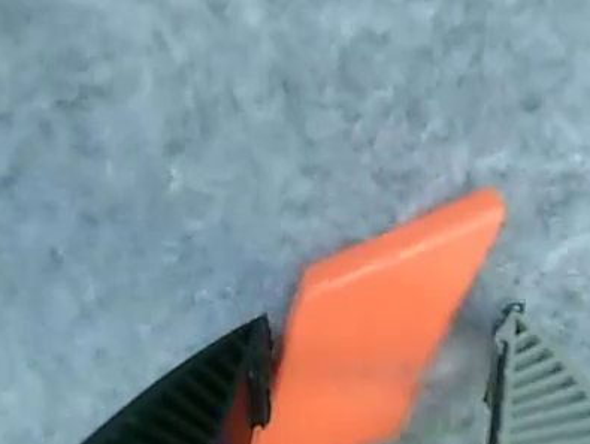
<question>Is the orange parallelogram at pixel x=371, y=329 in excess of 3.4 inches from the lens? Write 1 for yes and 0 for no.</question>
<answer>1</answer>
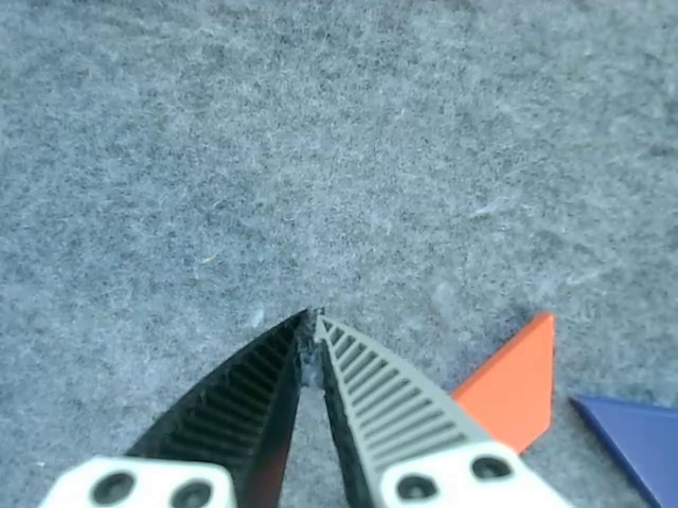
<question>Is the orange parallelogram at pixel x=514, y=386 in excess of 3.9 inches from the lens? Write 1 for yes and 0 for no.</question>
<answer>1</answer>
